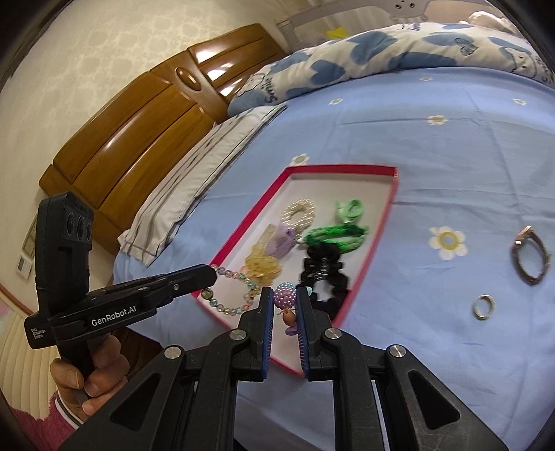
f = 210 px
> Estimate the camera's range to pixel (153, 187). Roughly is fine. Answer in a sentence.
From where the picture was taken, pixel (153, 187) is about 32 inches away.
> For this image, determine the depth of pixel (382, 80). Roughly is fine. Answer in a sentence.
The estimated depth of pixel (382, 80) from the camera is 21 inches.
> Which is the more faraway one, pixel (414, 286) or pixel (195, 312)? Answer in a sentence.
Of the two, pixel (414, 286) and pixel (195, 312), the farther is pixel (195, 312).
